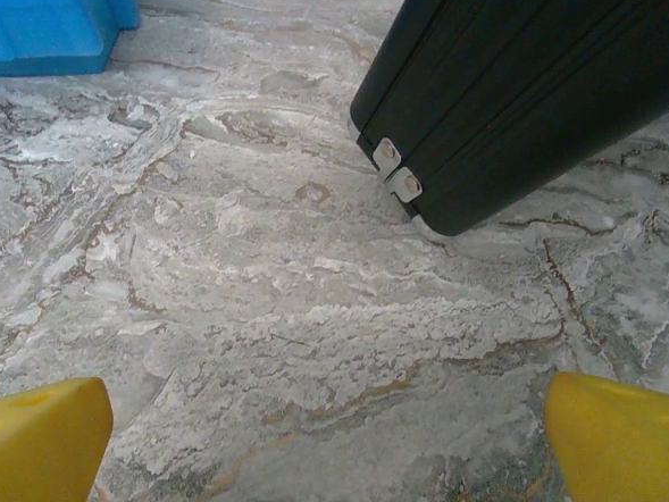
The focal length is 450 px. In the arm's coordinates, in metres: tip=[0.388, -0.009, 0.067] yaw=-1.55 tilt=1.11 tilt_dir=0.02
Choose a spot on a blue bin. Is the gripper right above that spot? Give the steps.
Blue bin: at (48, 19)
Where the gripper would land: (329, 451)
Offset right in the image: about -0.123 m
Offset up in the image: about 0.167 m
Image right, in the arm's axes = (cos(yaw), sin(yaw)) = (cos(-1.55), sin(-1.55)) = (0.021, -1.000)
Image up, in the arm's axes = (-sin(yaw), cos(yaw)) = (1.000, 0.021)
Move = offset right * image right + offset up * image up = -0.123 * (0.021, -1.000) + 0.167 * (1.000, 0.021) = (0.164, 0.127) m
New position = tip + move = (0.388, -0.009) + (0.164, 0.127) = (0.552, 0.118) m
Length of the move = sqrt(0.164^2 + 0.127^2) = 0.207 m
Lined up (within 0.02 m)? 0.207 >= 0.02, so no
